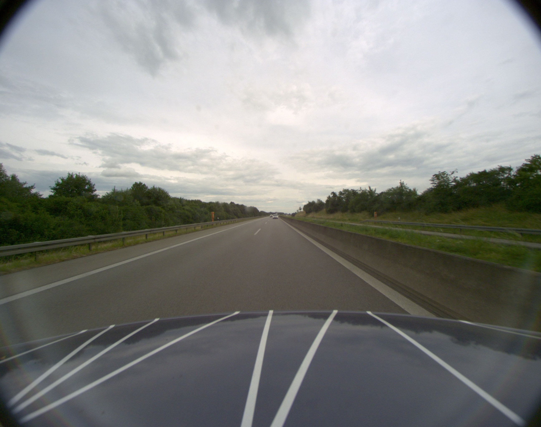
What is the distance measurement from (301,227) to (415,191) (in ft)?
85.6

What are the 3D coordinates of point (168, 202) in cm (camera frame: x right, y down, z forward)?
(-2999, -367, 5521)

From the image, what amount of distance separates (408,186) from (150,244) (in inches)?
1512

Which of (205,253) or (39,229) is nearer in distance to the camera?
(205,253)

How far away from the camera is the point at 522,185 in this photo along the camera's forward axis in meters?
18.0

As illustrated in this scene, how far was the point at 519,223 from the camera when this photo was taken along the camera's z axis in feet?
52.3

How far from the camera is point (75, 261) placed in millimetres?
7500

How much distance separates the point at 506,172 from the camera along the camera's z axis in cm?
2032

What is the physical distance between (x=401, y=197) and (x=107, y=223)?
48483 mm

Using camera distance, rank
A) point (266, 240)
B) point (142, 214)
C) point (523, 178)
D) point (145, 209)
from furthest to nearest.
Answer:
point (145, 209), point (142, 214), point (523, 178), point (266, 240)

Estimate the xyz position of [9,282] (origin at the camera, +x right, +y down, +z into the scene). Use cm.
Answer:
(-715, 182, 519)

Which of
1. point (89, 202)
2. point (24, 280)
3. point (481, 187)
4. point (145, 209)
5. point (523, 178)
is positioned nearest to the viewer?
point (24, 280)

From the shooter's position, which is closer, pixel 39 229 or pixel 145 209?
pixel 39 229

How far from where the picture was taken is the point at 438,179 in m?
25.7

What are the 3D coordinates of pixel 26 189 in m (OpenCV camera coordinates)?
(-38.55, -4.12, 29.92)

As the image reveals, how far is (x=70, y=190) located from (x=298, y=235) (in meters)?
46.4

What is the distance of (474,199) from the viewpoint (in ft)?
68.4

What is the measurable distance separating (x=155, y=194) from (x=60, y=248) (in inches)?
2048

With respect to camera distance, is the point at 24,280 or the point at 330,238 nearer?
the point at 24,280

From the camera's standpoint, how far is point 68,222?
22.2m

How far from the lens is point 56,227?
2141 cm

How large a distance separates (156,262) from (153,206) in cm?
4529

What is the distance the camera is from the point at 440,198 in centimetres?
2496
